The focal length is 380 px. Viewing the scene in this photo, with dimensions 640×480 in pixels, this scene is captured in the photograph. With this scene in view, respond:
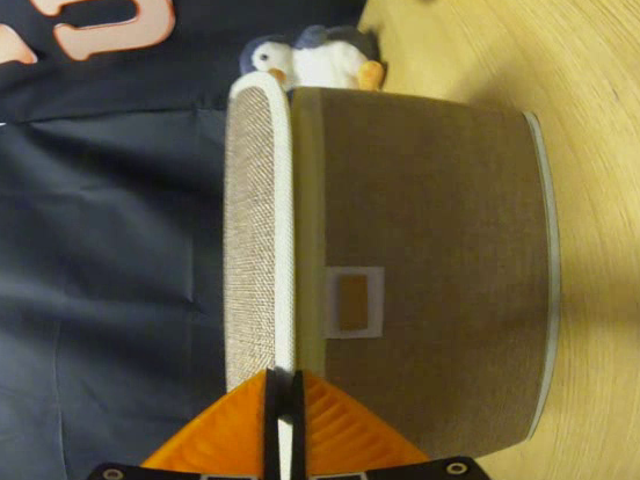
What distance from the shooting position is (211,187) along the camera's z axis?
0.984 meters

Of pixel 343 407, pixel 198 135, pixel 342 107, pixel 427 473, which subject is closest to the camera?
pixel 427 473

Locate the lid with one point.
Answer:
[254, 230]

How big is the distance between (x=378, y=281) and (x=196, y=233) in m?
0.842

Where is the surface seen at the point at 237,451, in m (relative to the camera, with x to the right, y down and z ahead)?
(-0.021, 0.068, 0.089)

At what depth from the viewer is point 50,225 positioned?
915 mm

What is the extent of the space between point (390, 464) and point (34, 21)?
1.043 m

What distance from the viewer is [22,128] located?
1.008m

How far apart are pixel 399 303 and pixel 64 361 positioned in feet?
3.209

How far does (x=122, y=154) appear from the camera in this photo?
3.276 feet

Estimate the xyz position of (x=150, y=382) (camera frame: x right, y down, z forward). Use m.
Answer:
(-0.398, 0.403, 0.795)

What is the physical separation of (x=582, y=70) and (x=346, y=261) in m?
0.213

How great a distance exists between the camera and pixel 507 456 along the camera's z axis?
0.226 metres

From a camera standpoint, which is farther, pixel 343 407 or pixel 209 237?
pixel 209 237

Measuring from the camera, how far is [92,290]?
861 mm

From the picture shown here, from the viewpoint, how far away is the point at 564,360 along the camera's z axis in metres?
0.203

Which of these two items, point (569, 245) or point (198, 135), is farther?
point (198, 135)

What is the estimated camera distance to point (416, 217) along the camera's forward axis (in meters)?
0.180
